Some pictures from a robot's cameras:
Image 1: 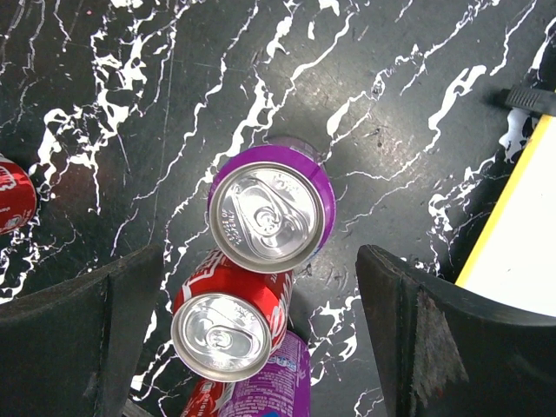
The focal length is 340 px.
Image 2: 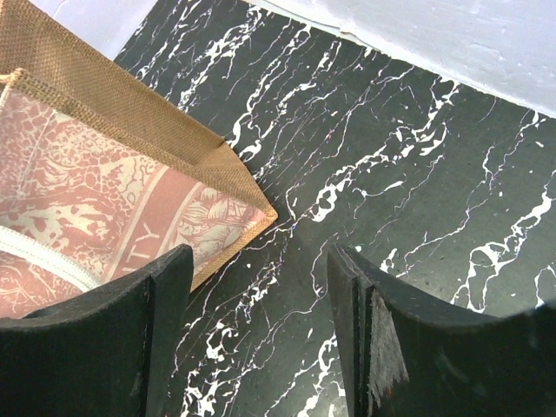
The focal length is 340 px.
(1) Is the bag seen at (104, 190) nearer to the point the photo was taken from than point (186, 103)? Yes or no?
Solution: yes
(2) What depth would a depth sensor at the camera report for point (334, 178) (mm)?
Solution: 374 millimetres
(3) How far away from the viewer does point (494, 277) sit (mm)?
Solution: 279 millimetres
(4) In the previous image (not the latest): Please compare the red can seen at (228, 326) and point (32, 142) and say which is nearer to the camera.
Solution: the red can seen at (228, 326)
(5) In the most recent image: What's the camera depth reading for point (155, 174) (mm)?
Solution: 278 millimetres
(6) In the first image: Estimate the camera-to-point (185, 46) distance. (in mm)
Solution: 252 millimetres
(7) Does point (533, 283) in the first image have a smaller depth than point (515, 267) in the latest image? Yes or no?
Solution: yes
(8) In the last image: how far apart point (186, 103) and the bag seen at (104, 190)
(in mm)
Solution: 315 millimetres
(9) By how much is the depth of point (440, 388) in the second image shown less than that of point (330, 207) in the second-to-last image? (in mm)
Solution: 104 millimetres
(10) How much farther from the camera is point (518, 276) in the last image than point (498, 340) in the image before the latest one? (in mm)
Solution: 212 millimetres
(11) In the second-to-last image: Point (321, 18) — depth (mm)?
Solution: 237 millimetres
